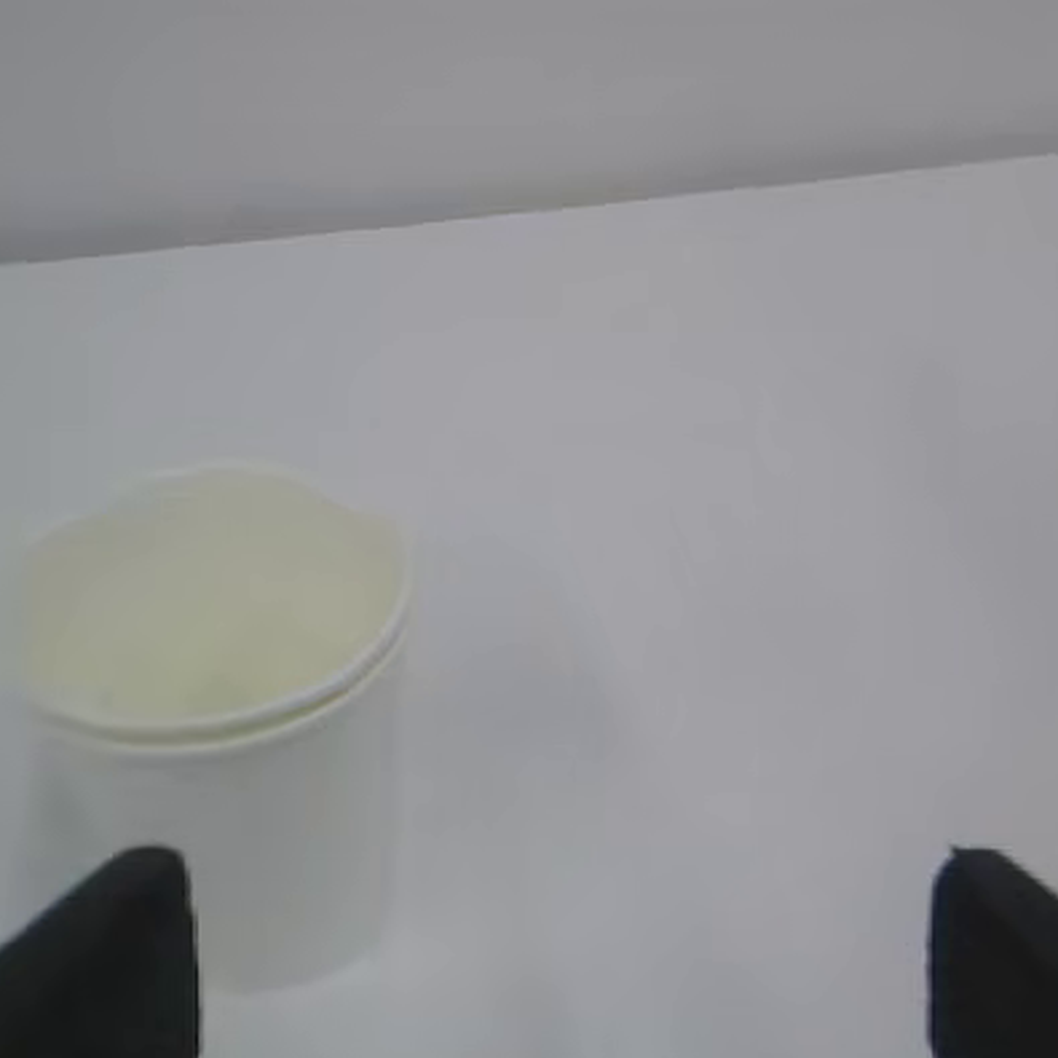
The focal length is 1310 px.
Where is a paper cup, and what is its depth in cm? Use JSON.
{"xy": [210, 622], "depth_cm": 25.8}
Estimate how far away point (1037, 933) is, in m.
0.099
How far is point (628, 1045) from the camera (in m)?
0.267
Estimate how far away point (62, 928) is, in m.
0.101
